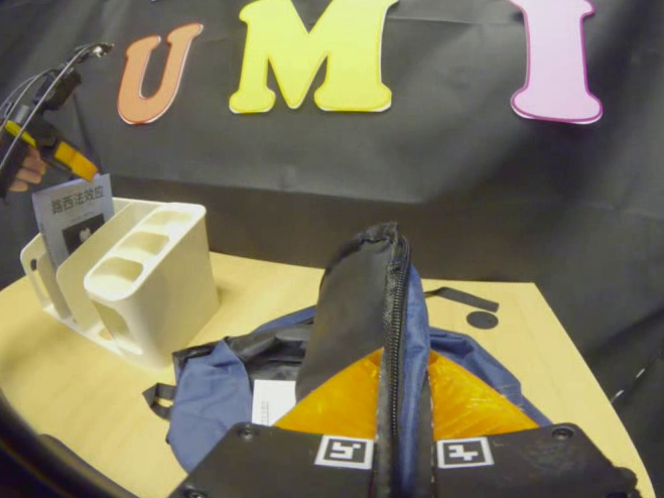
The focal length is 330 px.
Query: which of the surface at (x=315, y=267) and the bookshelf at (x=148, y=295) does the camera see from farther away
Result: The surface at (x=315, y=267).
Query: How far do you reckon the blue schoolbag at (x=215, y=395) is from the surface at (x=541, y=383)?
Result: 414mm.
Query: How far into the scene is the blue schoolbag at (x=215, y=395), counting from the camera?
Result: 333mm.
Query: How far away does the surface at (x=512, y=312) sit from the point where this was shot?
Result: 514mm.
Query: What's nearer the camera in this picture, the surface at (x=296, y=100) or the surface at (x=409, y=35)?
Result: The surface at (x=409, y=35).
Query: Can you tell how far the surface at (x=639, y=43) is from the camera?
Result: 275mm.
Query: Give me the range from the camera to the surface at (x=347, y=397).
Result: 104mm.
